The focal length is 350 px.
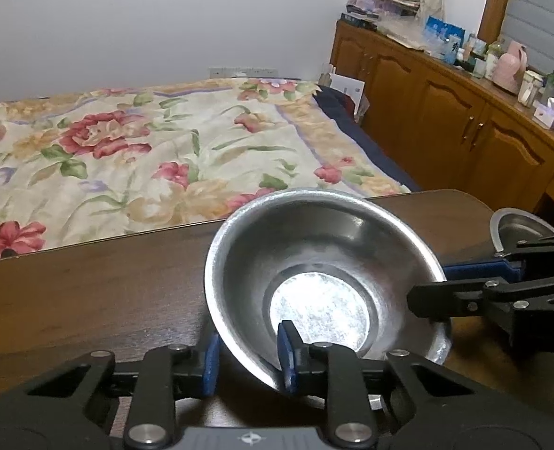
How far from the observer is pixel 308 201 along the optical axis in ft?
0.690

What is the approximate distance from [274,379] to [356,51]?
2.038m

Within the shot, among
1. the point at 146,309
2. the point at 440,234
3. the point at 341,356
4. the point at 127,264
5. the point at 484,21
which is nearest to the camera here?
the point at 341,356

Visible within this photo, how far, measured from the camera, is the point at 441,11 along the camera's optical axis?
154.4 centimetres

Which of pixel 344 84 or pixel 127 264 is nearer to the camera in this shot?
pixel 127 264

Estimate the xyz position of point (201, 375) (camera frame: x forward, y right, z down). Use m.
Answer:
(0.094, -0.022, 0.044)

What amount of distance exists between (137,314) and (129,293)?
0.054 ft

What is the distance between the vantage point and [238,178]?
79.0 cm

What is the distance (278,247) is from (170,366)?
125 mm

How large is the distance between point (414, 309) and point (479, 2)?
196.8cm

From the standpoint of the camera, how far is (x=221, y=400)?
153 mm

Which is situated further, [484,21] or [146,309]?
[484,21]

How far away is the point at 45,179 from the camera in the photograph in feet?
2.185

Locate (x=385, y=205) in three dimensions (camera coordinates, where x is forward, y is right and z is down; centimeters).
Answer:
(30.0, 9.6, -1.8)

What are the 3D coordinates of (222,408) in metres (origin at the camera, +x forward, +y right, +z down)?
(0.150, -0.025, 0.088)

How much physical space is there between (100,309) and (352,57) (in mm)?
2035

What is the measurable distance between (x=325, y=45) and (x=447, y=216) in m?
2.011

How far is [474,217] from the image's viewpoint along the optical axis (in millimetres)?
318

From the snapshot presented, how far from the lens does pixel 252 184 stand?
78.0 centimetres

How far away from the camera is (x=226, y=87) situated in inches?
46.27

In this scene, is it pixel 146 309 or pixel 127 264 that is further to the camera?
pixel 127 264

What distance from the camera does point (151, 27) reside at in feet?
5.069

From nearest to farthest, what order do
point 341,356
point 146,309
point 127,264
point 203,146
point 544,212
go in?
point 341,356 < point 146,309 < point 127,264 < point 203,146 < point 544,212
